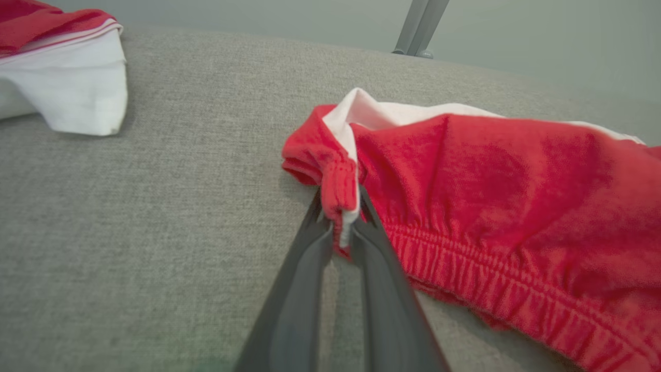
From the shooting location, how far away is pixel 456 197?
100 millimetres

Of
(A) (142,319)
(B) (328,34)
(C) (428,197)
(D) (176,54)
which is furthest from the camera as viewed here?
(B) (328,34)

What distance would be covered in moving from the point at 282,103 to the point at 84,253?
112mm

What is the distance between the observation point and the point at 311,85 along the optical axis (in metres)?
0.166

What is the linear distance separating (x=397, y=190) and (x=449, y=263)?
3.4 centimetres

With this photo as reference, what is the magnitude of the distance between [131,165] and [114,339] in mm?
68

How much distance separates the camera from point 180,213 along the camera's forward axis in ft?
0.326

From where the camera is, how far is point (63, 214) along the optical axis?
0.091m

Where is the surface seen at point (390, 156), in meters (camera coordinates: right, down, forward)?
(0.025, -0.012, 0.103)

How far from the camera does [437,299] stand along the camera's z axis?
101 millimetres

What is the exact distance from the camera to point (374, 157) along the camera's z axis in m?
0.106

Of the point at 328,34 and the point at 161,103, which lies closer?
the point at 161,103

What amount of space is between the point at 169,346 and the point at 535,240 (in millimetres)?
131

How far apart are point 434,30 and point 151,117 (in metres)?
0.546

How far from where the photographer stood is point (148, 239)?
9.2 centimetres

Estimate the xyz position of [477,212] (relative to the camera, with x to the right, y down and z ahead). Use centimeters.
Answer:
(5.8, 1.0, 10.0)

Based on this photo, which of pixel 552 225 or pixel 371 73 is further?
pixel 371 73

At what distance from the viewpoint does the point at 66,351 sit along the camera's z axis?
0.071 m

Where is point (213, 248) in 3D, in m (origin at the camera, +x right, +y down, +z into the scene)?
(-0.044, 0.023, 0.094)

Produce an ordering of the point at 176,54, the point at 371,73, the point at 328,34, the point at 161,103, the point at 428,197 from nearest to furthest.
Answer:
the point at 428,197
the point at 161,103
the point at 176,54
the point at 371,73
the point at 328,34

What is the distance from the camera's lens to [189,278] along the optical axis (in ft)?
0.287

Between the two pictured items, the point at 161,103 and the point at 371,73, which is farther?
the point at 371,73

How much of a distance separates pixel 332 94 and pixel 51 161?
14.5 centimetres
